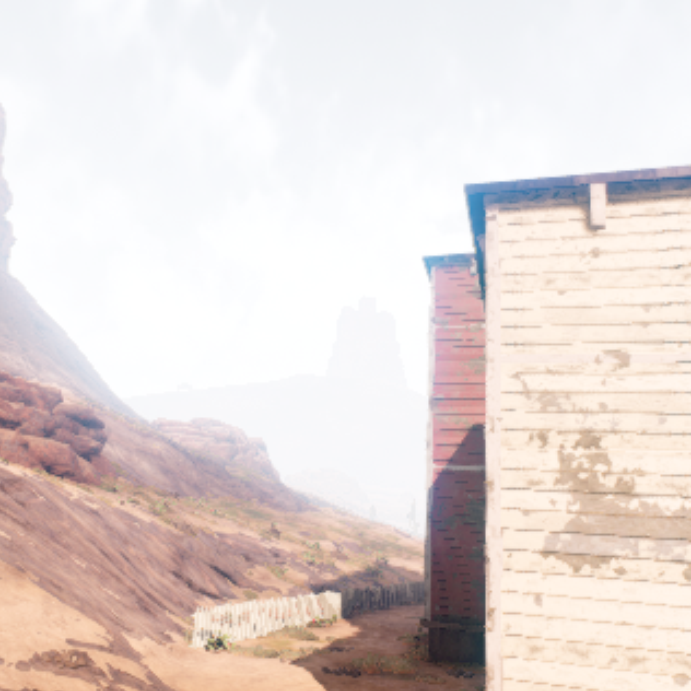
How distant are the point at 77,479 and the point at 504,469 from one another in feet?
87.5

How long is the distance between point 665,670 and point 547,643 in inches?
42.5

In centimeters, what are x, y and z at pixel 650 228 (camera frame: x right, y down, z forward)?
(341, -131, 826)

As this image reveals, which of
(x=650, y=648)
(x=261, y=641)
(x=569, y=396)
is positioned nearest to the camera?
(x=650, y=648)

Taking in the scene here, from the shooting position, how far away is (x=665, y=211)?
27.2 feet

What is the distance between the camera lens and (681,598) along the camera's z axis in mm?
7191

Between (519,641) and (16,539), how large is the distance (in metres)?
12.5

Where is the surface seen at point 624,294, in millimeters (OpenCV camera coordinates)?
(3083, -561, 8137)

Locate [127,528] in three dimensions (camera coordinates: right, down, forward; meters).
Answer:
(-7.86, 6.58, 24.41)

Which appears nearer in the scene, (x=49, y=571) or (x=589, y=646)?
(x=589, y=646)

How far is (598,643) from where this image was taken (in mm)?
7233

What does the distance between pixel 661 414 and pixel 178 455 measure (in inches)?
2084

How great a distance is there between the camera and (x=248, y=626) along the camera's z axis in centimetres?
1963

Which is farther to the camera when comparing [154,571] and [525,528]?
[154,571]

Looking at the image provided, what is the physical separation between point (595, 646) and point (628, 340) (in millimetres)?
3223

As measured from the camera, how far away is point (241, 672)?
14877mm

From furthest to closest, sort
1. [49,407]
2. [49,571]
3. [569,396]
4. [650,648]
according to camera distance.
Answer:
[49,407] → [49,571] → [569,396] → [650,648]

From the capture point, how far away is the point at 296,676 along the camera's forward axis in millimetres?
14921

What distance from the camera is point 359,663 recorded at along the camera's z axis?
16.8m

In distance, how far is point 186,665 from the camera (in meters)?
15.0

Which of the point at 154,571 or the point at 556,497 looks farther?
the point at 154,571

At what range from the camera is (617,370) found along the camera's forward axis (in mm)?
7915

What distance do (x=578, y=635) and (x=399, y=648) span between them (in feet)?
47.3
